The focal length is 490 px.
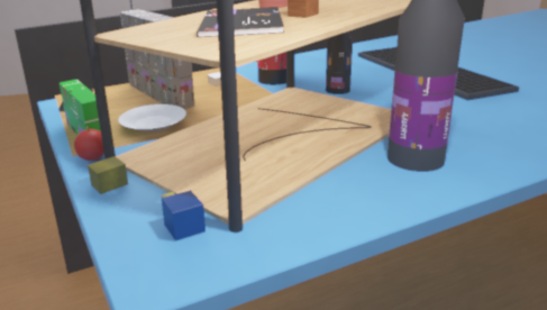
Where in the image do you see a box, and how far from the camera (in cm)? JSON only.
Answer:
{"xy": [79, 107], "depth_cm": 88.3}

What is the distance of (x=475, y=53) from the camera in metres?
1.468

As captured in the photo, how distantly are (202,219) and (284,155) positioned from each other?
251mm

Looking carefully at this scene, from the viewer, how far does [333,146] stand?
890 millimetres

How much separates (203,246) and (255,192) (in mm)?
141

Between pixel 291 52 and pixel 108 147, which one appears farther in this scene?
pixel 291 52

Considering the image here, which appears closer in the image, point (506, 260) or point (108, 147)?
point (108, 147)

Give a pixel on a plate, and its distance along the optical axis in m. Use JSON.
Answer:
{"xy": [152, 117], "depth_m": 1.045}

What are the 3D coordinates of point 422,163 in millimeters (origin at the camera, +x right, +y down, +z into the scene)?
(230, 12, 814)

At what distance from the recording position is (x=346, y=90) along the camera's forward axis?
1.172 metres

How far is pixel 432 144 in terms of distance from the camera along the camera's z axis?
0.800 metres

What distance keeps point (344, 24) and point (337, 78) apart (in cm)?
40.3

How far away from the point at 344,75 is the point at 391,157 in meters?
0.363

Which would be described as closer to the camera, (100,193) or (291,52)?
(100,193)

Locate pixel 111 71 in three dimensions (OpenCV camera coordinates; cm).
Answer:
(-51.8, -26.9, 150.2)

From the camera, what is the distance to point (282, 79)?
1247 millimetres

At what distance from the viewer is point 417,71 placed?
75.5 cm

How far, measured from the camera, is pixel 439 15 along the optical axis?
720 mm

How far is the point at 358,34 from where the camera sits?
1965 mm

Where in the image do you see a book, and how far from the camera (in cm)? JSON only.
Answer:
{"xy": [245, 21], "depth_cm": 75.5}
